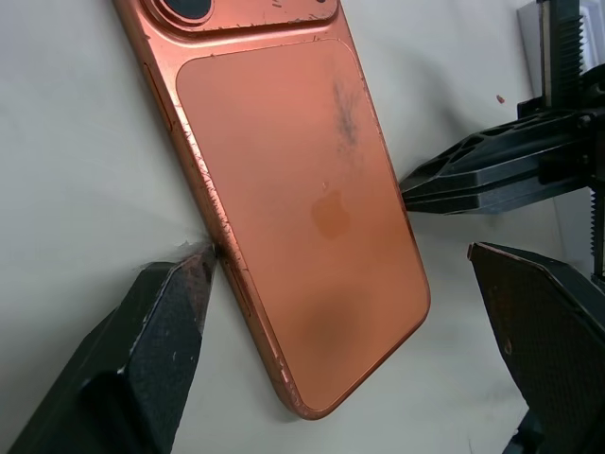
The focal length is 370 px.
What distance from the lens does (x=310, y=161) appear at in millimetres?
109

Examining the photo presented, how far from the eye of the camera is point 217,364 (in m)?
0.099

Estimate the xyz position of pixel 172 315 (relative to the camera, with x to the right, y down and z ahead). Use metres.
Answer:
(-0.025, 0.017, 0.071)

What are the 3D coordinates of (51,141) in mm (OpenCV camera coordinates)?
(-54, -19, 80)

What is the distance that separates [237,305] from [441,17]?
16.7 cm

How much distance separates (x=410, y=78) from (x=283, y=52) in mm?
78

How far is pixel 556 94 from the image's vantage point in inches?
5.65

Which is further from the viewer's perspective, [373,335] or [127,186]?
[373,335]

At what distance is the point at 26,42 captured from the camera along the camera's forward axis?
0.254 ft

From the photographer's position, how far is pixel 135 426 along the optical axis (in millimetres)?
60

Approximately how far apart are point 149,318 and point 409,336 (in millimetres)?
100

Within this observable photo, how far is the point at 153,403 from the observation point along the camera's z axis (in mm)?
62

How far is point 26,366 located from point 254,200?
0.200 feet

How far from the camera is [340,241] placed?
0.115 metres

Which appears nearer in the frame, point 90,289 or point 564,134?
point 90,289

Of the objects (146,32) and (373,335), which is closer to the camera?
(146,32)

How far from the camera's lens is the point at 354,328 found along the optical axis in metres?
0.117

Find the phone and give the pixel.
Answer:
(302,199)
